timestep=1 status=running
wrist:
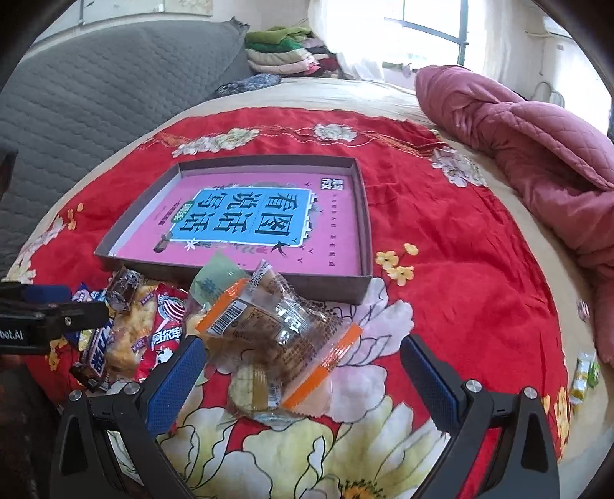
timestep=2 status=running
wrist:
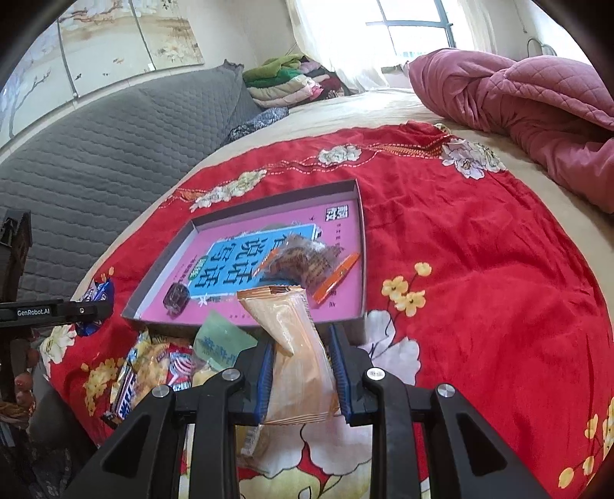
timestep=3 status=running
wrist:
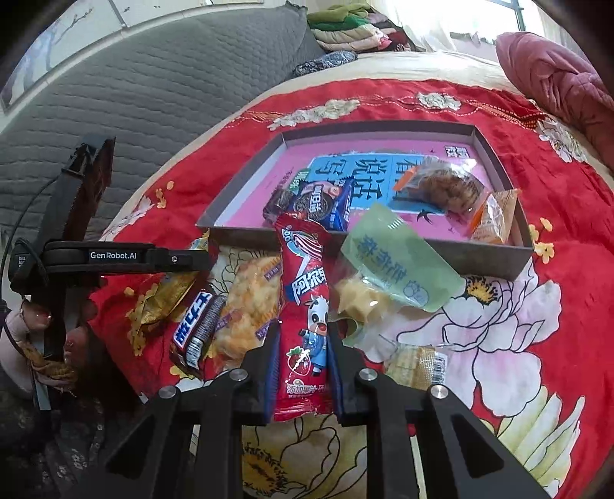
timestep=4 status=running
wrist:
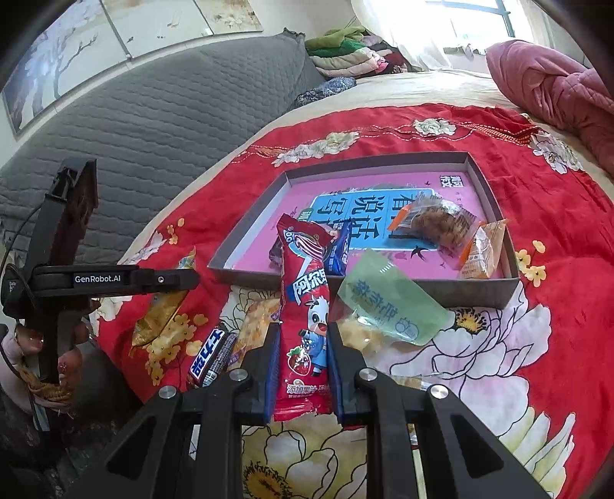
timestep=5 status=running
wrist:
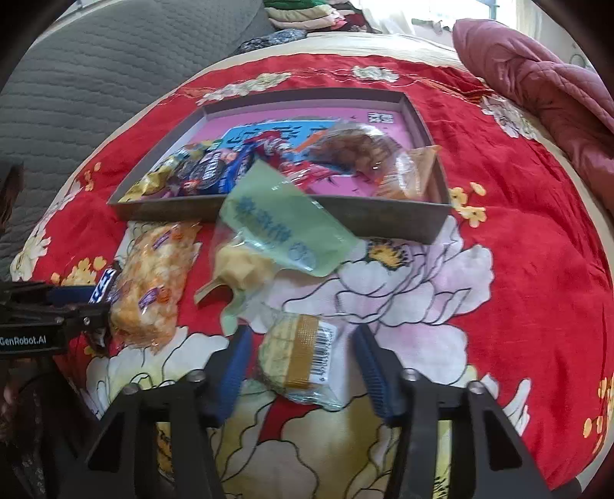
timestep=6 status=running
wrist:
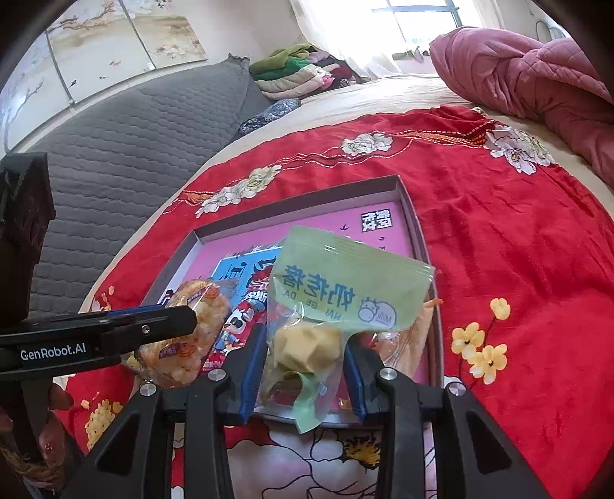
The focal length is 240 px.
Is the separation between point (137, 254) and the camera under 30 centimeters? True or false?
false

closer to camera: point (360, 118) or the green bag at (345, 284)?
the green bag at (345, 284)

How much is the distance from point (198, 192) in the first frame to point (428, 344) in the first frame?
34.7 centimeters

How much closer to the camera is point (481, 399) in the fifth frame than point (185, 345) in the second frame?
14.9 centimeters

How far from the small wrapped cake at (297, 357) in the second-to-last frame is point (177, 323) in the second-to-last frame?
8.7 centimeters

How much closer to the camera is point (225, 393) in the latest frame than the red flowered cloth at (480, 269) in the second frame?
11.7 centimeters

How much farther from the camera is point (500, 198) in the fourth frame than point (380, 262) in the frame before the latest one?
5.9 centimeters

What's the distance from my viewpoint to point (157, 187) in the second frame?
78.9 centimeters

